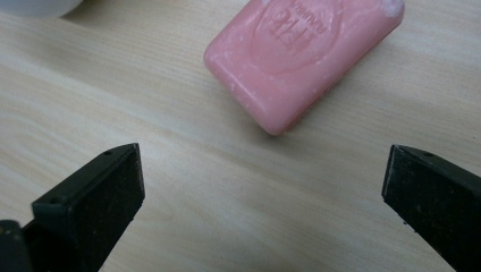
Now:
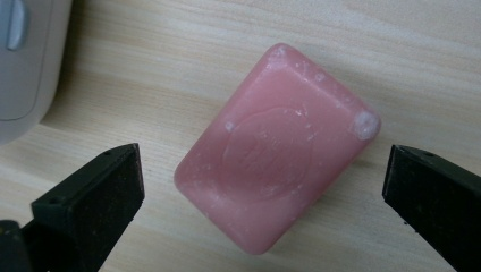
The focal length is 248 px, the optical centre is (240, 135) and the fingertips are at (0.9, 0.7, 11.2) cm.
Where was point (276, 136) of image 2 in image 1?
[308, 10]
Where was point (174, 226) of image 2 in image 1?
[190, 125]
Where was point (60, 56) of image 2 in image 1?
out of view
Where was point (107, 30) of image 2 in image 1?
out of view
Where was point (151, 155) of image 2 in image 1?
[177, 56]
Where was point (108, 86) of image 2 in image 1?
out of view
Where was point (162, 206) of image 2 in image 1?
[180, 106]
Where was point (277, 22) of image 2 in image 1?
out of view
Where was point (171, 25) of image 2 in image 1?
out of view
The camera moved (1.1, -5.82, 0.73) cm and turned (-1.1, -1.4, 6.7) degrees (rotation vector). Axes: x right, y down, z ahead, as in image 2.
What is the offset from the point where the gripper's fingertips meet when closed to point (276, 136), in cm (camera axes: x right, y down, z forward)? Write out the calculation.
Same point in image 1: (308, 10)
Lens distortion: small
Without the rotation = (308, 10) rotated by (1.1, 1.4, -6.7) degrees = (300, -4)
Shift in y = -4 - 136 = -140 px
Pixels from centre = -4 - 135 = -139 px
Depth = (focal length * move down - pixels from centre * move ahead) / shift = (248 * (-5.82) - (-139) * 0.73) / (-140) = (-1443.36 - (-101.47)) / (-140) = -1341.89 / (-140) = 9.6 cm
Right of the camera = (x - centre x) * depth / focal length = (276 - 240) * 9.6 / 248 = 1.4 cm
Down from the camera = (y - centre y) * depth / focal length = (136 - 135) * 9.6 / 248 = 0.0 cm
From the fingertips = (right, down, depth) - fingertips = (1.4, 0.0, 9.6) - (0.9, 0.7, 11.2) = (0.5, -0.7, -1.6) cm
Between the fingers? maybe
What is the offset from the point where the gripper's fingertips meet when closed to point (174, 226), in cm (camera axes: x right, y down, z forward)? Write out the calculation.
Same point in image 1: (190, 125)
Lens distortion: small
Without the rotation = (190, 125) rotated by (1.1, 1.4, -6.7) degrees = (195, 126)
Shift in y = 126 - 226 = -100 px
Pixels from centre = 126 - 135 = -9 px
Depth = (focal length * move down - pixels from centre * move ahead) / shift = (248 * (-5.82) - (-9) * 0.73) / (-100) = (-1443.36 - (-6.57)) / (-100) = -1436.79 / (-100) = 14.4 cm
Right of the camera = (x - centre x) * depth / focal length = (174 - 240) * 14.4 / 248 = -3.8 cm
Down from the camera = (y - centre y) * depth / focal length = (226 - 135) * 14.4 / 248 = 5.3 cm
From the fingertips = (right, down, depth) - fingertips = (-3.8, 5.3, 14.4) - (0.9, 0.7, 11.2) = (-4.7, 4.6, 3.2) cm
Between the fingers? no
